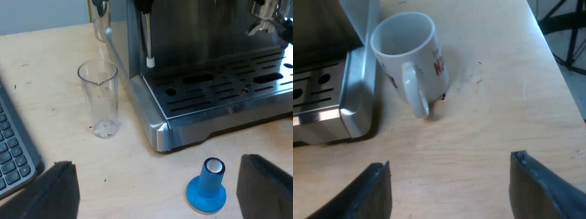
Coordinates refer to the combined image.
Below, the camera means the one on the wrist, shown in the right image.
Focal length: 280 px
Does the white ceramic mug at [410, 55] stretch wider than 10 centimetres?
no
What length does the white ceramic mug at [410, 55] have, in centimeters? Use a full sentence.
In real life, the white ceramic mug at [410, 55] is about 12.4 centimetres long.
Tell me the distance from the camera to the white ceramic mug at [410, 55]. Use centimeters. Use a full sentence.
The white ceramic mug at [410, 55] has a depth from the camera of 31.8 centimetres.
